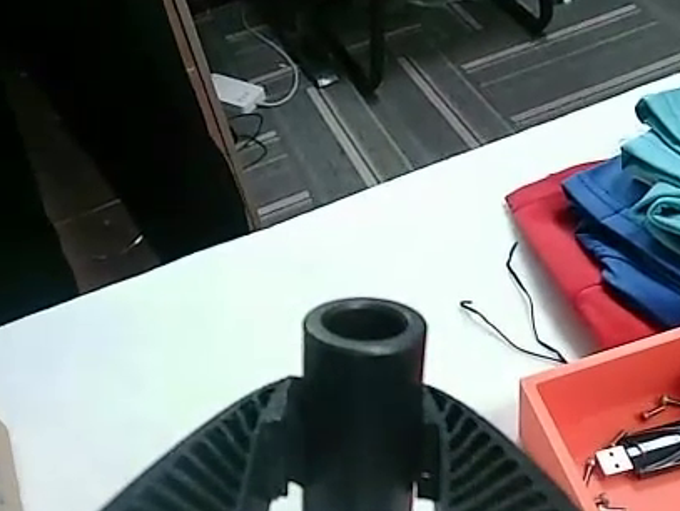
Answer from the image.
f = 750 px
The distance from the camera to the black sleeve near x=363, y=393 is 119 mm.
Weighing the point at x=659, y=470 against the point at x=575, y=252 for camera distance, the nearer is the point at x=659, y=470.
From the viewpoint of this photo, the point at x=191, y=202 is 1108 mm away.
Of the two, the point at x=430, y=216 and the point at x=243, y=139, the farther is the point at x=243, y=139.
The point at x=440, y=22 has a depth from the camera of 2090 mm.
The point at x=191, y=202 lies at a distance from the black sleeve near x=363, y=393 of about 1017 mm.
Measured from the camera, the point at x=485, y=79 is 1885 mm away.
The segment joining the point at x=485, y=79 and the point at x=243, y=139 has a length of 619 mm.
